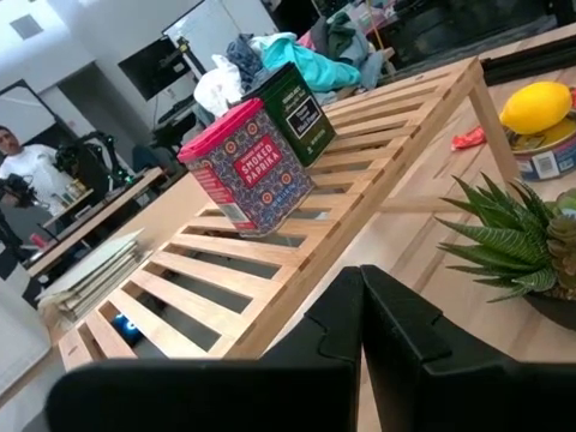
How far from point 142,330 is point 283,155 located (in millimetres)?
168

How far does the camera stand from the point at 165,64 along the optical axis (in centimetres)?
337.6

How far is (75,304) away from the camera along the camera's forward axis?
106.9 cm

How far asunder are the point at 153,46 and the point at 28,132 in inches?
47.89

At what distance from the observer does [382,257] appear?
0.485 m

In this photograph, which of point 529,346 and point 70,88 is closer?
point 529,346

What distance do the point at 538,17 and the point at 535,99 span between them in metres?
3.105

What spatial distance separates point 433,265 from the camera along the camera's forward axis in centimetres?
41.8

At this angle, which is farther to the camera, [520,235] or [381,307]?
[520,235]

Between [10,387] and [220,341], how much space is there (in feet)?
3.176

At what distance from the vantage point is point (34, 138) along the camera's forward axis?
10.693 feet

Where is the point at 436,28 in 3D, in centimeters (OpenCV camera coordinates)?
(128.5, -162.7, 327.5)

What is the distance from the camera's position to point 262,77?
1400mm

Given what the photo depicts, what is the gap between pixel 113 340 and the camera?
1.019 feet

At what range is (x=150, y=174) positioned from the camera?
3264 mm

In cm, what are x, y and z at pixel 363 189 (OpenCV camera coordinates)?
(5.2, -1.9, 26.6)

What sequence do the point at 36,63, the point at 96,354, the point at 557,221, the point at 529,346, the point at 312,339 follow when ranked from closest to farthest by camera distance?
the point at 312,339 < the point at 557,221 < the point at 529,346 < the point at 96,354 < the point at 36,63

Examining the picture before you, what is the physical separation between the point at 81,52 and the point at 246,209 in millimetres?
5073

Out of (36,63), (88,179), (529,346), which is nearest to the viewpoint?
(529,346)

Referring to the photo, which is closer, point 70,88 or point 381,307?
point 381,307

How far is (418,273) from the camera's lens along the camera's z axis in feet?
1.390

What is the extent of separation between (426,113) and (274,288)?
190mm

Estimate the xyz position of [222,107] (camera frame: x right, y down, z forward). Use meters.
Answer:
(-0.246, -0.413, 1.499)
